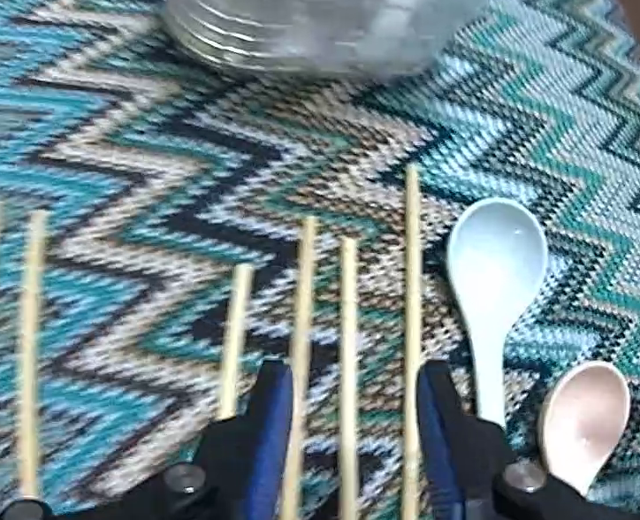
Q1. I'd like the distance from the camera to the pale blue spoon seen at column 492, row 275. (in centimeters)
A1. 21.8 centimeters

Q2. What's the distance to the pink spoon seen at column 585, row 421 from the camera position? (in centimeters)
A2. 20.4 centimeters

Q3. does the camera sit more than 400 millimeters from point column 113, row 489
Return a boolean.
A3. false

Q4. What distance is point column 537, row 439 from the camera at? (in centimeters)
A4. 20.9 centimeters

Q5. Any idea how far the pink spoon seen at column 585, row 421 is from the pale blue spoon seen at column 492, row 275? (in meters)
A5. 0.076 meters

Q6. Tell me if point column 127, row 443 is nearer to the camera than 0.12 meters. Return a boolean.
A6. false

